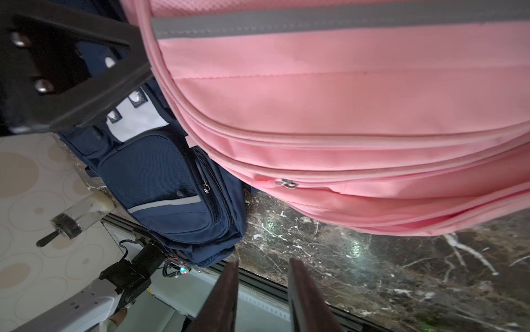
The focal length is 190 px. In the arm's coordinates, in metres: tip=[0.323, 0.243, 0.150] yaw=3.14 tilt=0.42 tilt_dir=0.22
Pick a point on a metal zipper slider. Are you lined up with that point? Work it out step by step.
Metal zipper slider: pixel (286, 183)
Where the gripper would land: (296, 193)
Error right in the picture ≈ -0.009 m
Error up in the picture ≈ 0.005 m
Picture right, in the arm's axes = (cos(yaw), sin(yaw)) = (cos(3.14), sin(3.14)) = (-1.000, 0.002)
Picture up, in the arm's axes = (-sin(yaw), cos(yaw)) = (-0.002, -1.000)
Move = error right × picture right + error up × picture up = -0.009 × (-1.000, 0.002) + 0.005 × (-0.002, -1.000) = (0.009, -0.005) m
New position = tip + move = (0.323, 0.243) + (0.009, -0.005) = (0.332, 0.238) m
Length of the move = √(0.009² + (-0.005)²) = 0.010 m
Lined up (within 0.02 m)? 0.010 < 0.02, so yes
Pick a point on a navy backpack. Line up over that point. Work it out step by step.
Navy backpack: pixel (160, 178)
Where the gripper would land: (296, 193)
Error right in the picture ≈ -0.215 m
Error up in the picture ≈ -0.070 m (measured in the arm's xy plane; from this camera angle, the point appears above the landing spot)
Picture right, in the arm's axes = (cos(yaw), sin(yaw)) = (cos(3.14), sin(3.14)) = (-1.000, 0.002)
Picture up, in the arm's axes = (-sin(yaw), cos(yaw)) = (-0.002, -1.000)
Move = error right × picture right + error up × picture up = -0.215 × (-1.000, 0.002) + (-0.070) × (-0.002, -1.000) = (0.215, 0.070) m
New position = tip + move = (0.323, 0.243) + (0.215, 0.070) = (0.538, 0.313) m
Length of the move = √(0.215² + 0.070²) = 0.226 m
Lined up before moving (within 0.02 m)? 0.226 ≥ 0.02, so no
